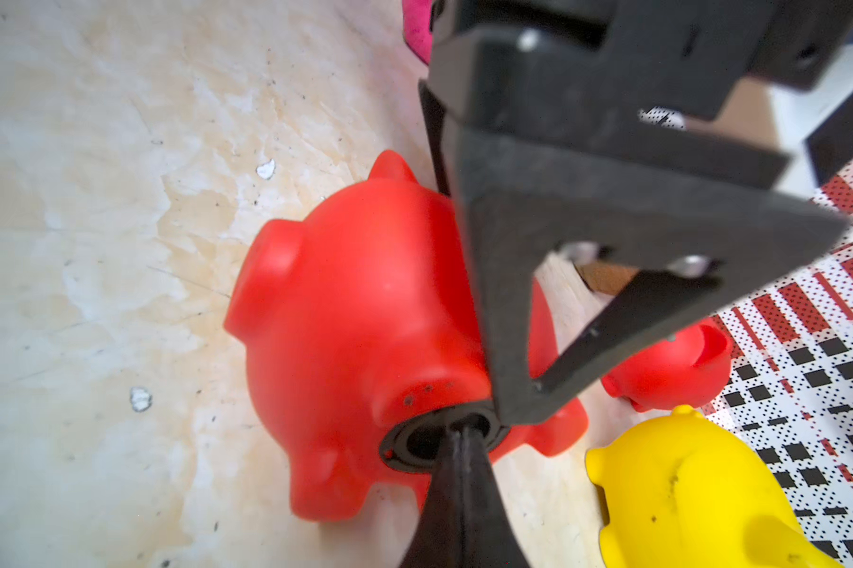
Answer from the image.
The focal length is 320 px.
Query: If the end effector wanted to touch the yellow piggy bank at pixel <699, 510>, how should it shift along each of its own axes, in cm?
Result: 13.4 to the right, 9.9 down and 4.3 forward
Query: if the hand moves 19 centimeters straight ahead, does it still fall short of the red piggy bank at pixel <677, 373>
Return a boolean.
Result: false
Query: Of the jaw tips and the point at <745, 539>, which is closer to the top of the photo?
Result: the jaw tips
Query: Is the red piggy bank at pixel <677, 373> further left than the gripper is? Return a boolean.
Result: false
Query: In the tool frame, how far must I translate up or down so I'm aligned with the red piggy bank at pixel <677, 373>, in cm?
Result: 9.9 down
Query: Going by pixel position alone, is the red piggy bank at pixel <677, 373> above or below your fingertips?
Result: above
